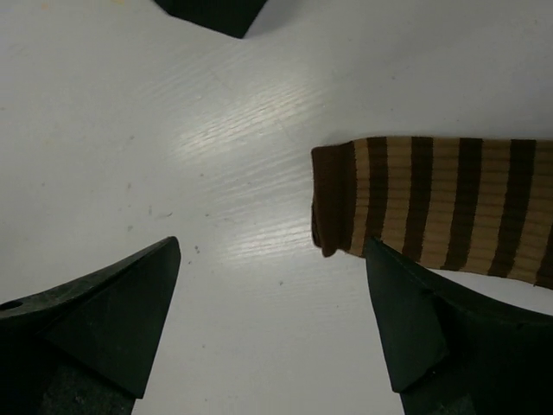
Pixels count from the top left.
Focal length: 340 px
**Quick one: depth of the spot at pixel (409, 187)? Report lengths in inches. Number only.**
8.0

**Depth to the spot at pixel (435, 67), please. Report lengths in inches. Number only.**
7.3

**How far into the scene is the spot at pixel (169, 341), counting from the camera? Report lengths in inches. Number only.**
12.7

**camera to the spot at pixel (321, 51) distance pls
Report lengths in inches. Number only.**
8.0

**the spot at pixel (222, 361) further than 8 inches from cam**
Yes

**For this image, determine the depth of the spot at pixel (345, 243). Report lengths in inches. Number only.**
8.9

